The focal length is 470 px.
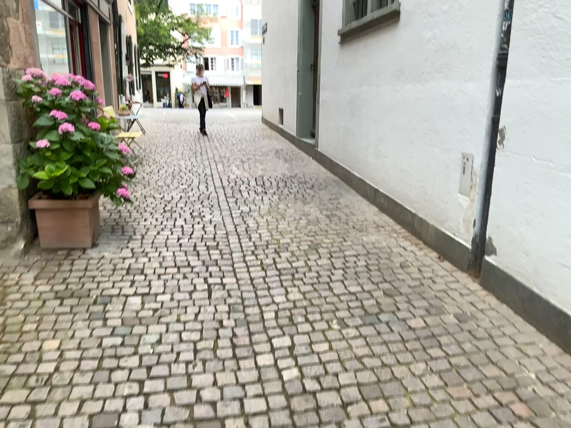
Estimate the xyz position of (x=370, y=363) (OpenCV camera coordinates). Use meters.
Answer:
(0.44, 0.73, 2.33)

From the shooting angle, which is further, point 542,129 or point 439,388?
point 542,129

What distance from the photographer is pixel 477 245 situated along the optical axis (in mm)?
3113

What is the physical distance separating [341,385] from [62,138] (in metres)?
2.57

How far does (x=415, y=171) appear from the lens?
13.3 feet

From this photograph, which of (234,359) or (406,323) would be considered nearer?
(234,359)

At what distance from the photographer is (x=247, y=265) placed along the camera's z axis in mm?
3529

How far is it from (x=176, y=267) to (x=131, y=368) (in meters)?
1.23

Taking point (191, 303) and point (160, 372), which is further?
point (191, 303)

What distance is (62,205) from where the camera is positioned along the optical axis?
3611 mm

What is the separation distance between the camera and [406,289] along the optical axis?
3.08m

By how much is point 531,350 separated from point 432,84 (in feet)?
7.02

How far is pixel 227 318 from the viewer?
9.11 feet

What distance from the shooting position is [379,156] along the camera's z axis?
4.84m

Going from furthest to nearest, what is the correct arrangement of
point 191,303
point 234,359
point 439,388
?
point 191,303 > point 234,359 > point 439,388

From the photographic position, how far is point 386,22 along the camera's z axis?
4.54 m

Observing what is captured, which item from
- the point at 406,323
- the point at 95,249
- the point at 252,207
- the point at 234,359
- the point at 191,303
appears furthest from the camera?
the point at 252,207

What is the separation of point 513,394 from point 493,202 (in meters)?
1.29

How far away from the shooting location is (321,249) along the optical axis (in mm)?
3793

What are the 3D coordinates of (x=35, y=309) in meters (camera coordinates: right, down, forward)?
(-1.43, 0.56, 2.77)

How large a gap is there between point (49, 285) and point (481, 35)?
10.5 feet

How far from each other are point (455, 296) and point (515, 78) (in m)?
1.35

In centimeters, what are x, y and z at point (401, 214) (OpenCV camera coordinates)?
(110, 0, 430)
